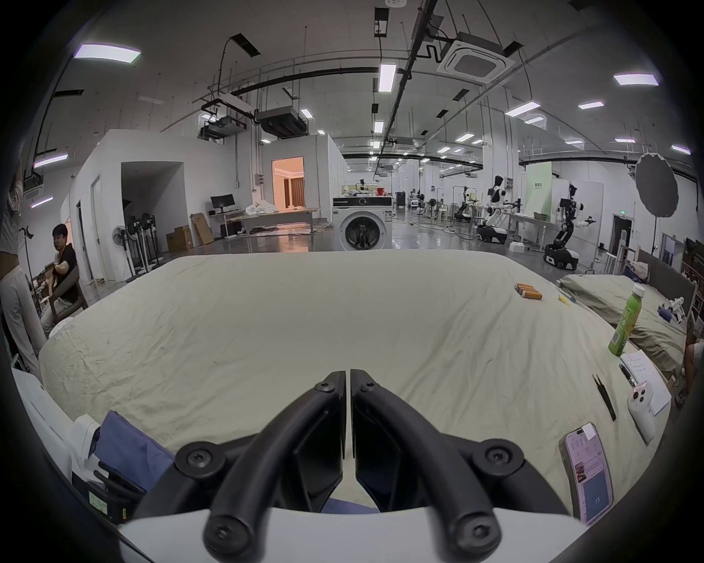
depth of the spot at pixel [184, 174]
3.71 m
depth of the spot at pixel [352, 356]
0.35 m
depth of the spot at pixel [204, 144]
4.10 m
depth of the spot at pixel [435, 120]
6.62 m
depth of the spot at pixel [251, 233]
5.73 m
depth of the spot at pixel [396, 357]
0.34 m
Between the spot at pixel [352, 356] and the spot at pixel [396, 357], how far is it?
0.08 m
